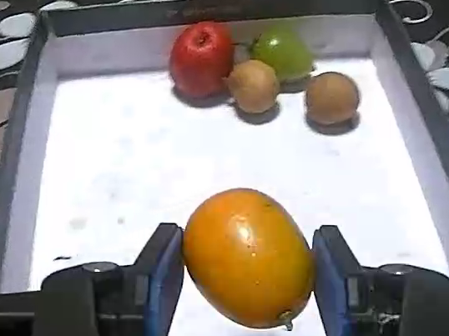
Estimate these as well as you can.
Suppose a radar at the camera lens pinged once. Would the echo off the red apple at column 201, row 59 arrive before the echo off the orange-yellow mango?
no

Which side of centre would the white-floored tray at column 118, row 155 appear on in a copy of this photo wrongly mirrored left-to-right twice, right or left?
left

Quick one: tapping the green apple at column 282, row 53 to move it farther from the red apple at column 201, row 59. right or left side, as seen in the image?
left

If the image were displayed upside down on a monitor, which of the red apple at column 201, row 59 or the orange-yellow mango would a viewer see further up the screen?
the orange-yellow mango

Starting at the camera, which would the arm touch after the longer straight move, the red apple at column 201, row 59 or the orange-yellow mango?
the red apple

